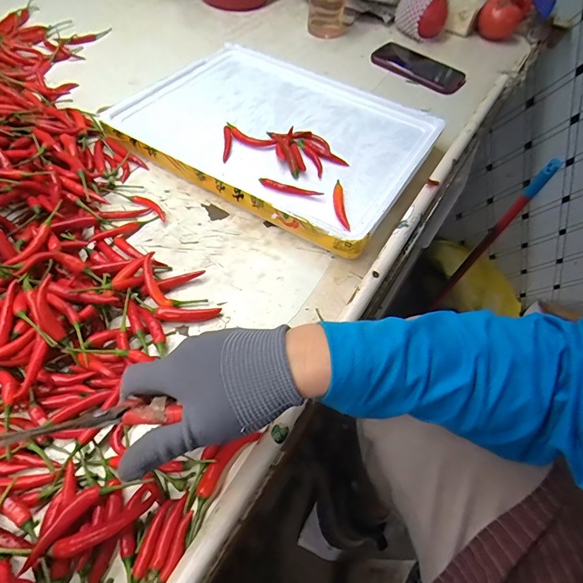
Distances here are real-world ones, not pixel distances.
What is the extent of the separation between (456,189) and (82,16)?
844 mm

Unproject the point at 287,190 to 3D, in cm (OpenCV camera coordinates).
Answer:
(-0.5, -12.1, 46.0)

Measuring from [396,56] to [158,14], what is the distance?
498mm

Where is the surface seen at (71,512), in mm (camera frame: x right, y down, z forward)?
(-157, 158, 273)

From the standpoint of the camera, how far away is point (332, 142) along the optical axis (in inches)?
20.79

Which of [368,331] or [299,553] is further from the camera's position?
[299,553]

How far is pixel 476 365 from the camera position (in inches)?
10.31

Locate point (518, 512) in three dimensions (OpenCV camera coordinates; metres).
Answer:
(0.190, 0.185, 0.320)

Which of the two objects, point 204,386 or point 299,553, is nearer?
point 204,386

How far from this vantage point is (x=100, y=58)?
653 millimetres

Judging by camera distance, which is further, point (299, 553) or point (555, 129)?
point (555, 129)

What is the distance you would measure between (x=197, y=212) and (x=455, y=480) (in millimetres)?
393

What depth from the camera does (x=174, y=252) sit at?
1.426 feet

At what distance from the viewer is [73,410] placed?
0.32 metres

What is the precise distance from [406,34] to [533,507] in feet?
2.74

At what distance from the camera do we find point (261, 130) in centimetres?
54.4

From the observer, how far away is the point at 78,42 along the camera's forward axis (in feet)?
2.20

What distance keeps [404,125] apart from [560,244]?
1.02 m

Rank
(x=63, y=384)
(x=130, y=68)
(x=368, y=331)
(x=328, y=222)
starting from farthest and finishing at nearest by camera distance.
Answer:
1. (x=130, y=68)
2. (x=328, y=222)
3. (x=63, y=384)
4. (x=368, y=331)

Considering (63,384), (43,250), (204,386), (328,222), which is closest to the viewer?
(204,386)

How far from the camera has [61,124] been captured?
0.50 metres

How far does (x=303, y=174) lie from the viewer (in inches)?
19.05

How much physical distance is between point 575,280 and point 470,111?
0.98 metres
